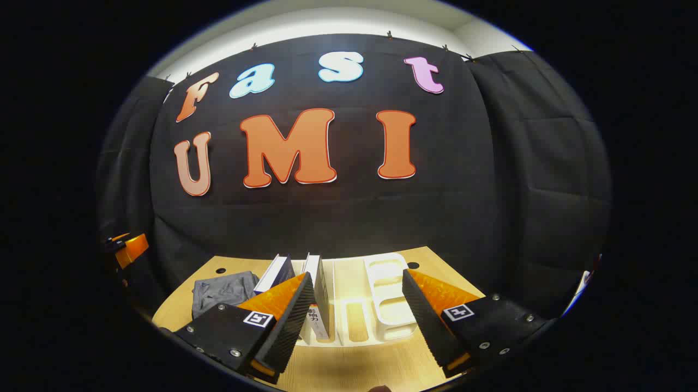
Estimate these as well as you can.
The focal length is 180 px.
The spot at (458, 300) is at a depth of 75 millimeters.
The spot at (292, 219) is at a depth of 649 millimeters.
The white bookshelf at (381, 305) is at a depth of 292 millimeters.
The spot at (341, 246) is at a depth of 709 millimeters.
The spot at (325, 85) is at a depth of 571 millimeters.
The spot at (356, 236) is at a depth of 706 millimeters.
